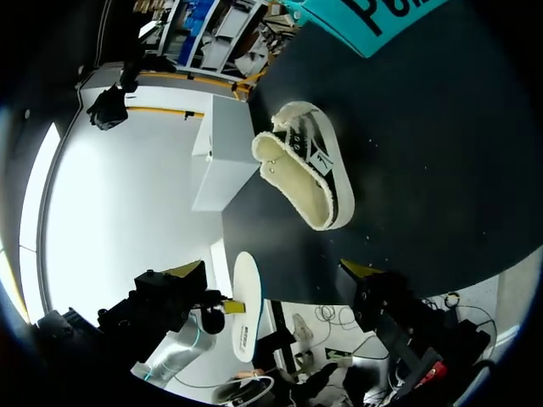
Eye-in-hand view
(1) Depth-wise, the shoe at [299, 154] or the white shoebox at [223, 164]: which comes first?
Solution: shoe
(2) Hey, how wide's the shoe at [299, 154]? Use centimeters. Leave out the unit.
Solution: 12.5
